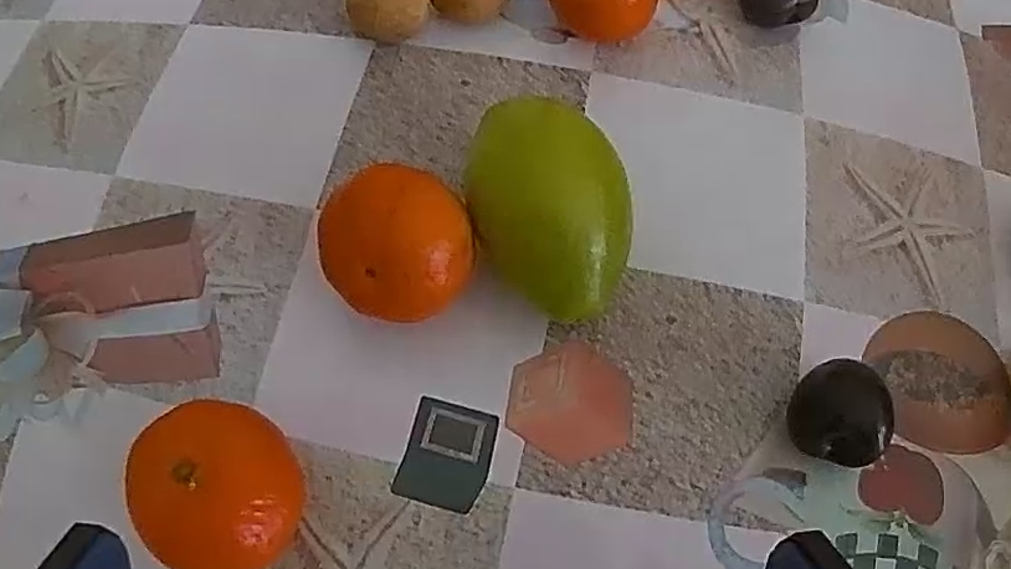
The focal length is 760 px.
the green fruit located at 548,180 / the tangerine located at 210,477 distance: 9.6 cm
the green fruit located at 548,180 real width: 3.7 cm
